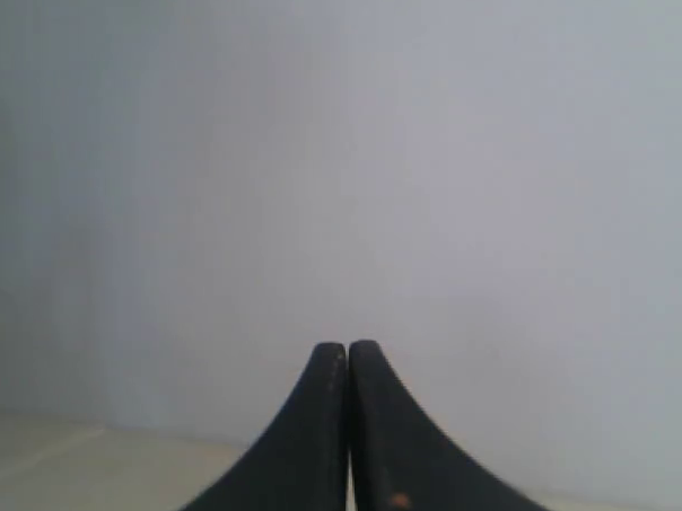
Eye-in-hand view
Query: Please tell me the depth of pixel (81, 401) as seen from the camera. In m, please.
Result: 0.752 m.
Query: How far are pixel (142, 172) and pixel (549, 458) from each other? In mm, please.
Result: 560 mm.
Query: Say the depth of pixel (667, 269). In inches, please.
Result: 21.3 in.
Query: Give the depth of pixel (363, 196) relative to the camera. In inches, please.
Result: 23.9 in.
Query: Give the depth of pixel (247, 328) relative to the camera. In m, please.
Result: 0.671 m.
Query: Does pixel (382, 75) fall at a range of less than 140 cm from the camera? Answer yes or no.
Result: Yes.
